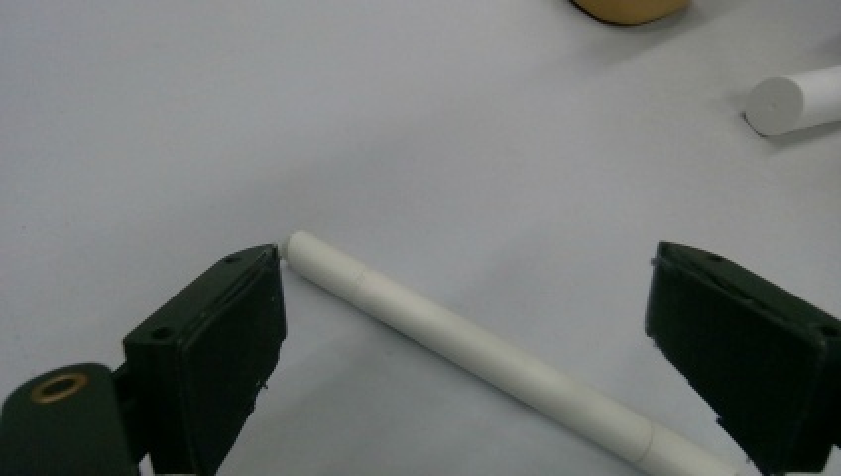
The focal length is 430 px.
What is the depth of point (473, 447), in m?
0.120
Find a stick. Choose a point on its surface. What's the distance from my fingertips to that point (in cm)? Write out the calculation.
Where the fingertips would meet: pixel (457, 266), depth ≈ 11.4 cm
Stick: pixel (477, 352), depth ≈ 12.3 cm
Ahead = object depth - fingertip depth = 12.3 - 11.4 = 0.9 cm
Right of the fingertips ≈ 0.6 cm
Down from the fingertips ≈ 2.5 cm
Straight-line distance = √(ahead² + right² + down²) = √(0.9² + 0.6² + 2.5²) = 2.7 cm
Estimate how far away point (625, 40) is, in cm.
22.3
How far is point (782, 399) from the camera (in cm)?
6.4
